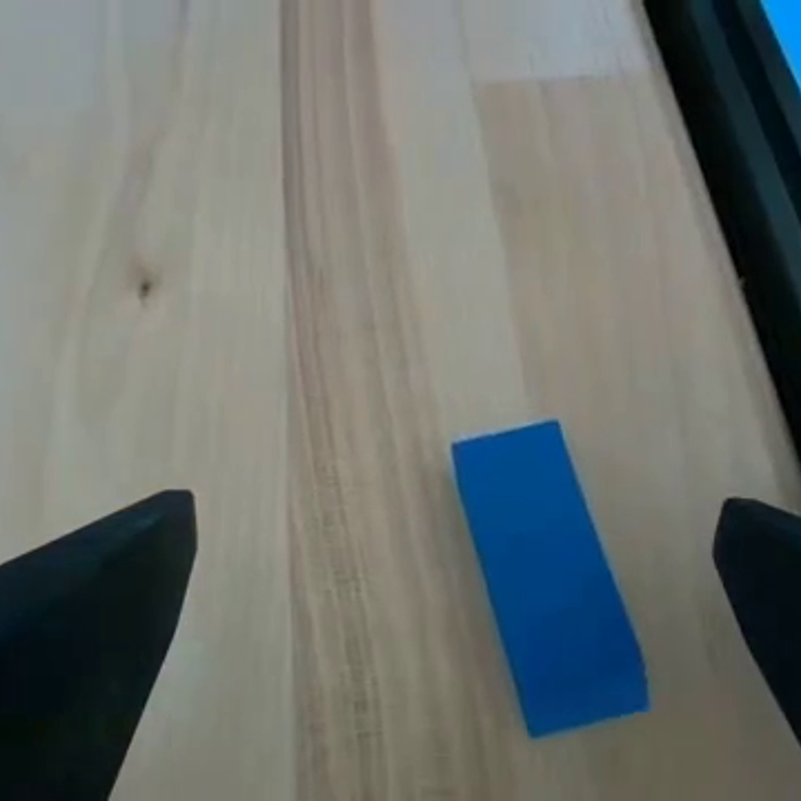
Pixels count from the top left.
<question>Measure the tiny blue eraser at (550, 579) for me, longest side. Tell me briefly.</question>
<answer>0.051m.</answer>
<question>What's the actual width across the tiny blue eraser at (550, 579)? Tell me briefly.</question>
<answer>Looks like 0.021m.</answer>
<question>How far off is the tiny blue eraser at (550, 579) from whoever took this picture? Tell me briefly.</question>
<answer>The depth is 0.122m.</answer>
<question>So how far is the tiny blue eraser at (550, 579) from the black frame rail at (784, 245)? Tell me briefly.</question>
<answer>Roughly 0.090m in a straight line.</answer>
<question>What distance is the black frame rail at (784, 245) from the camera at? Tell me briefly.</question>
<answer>0.152m or so.</answer>
